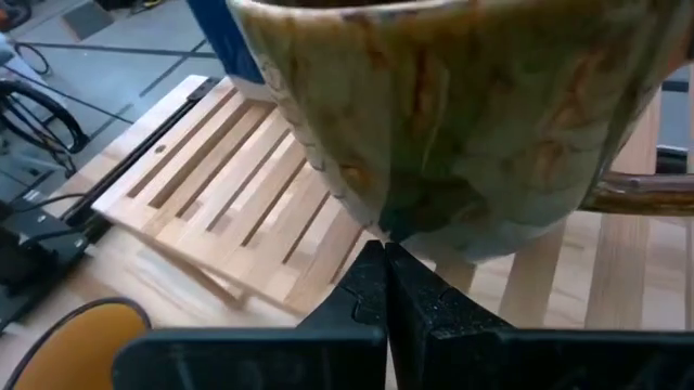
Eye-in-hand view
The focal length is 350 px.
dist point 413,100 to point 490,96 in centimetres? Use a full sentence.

Measured point to point, point 413,100 and point 490,96 are 1.4 cm apart.

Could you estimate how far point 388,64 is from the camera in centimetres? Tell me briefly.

Measured from the camera, point 388,64 is 6.0 cm away.

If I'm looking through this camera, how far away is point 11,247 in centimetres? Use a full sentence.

The distance between the camera and point 11,247 comes out to 39.8 cm.

